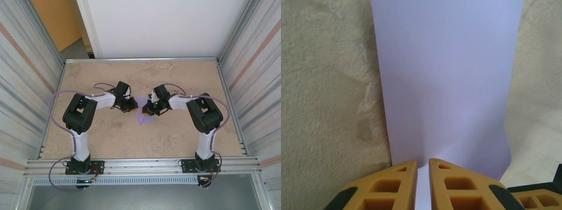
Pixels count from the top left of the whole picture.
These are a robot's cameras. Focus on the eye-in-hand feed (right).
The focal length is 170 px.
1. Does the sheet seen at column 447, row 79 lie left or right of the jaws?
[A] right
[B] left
A
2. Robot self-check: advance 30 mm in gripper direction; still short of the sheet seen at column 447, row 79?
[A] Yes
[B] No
B
